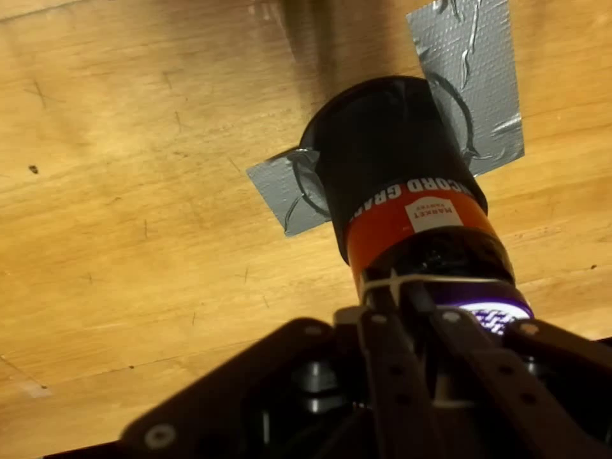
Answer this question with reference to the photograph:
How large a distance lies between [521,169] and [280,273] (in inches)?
7.48

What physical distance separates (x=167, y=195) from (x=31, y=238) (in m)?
0.096

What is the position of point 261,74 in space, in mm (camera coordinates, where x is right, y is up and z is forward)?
(-23, 81, 246)

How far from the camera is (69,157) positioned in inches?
10.40

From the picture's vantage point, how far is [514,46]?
256mm

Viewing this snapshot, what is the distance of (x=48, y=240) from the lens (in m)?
0.306

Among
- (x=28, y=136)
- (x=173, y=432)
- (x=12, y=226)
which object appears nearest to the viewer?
(x=173, y=432)

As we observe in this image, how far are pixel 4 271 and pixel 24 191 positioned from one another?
0.080m

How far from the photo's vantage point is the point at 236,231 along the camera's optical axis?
1.069 feet

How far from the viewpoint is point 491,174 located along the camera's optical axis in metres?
0.322

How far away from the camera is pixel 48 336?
0.380 m

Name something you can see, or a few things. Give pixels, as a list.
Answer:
- pale rubber band (454, 278)

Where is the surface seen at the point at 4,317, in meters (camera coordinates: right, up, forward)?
(-0.231, -0.068, 0.355)

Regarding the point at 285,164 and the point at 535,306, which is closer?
the point at 285,164

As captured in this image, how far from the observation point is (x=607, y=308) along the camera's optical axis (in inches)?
18.85

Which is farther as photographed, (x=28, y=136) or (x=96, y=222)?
(x=96, y=222)

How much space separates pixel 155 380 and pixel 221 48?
1.119 ft

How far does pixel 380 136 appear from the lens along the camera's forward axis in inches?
9.61
